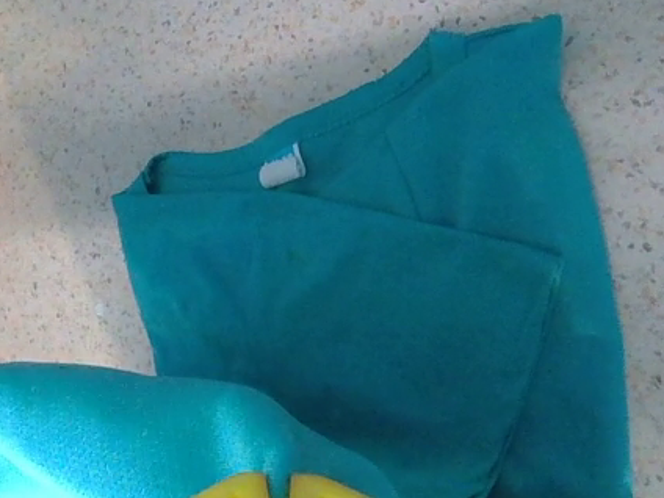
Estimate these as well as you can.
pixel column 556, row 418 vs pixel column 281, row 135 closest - Pixel column 556, row 418
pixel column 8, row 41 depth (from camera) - 0.398 m
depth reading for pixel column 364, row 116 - 0.272 m
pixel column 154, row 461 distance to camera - 0.124 m
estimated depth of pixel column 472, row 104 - 0.250 m
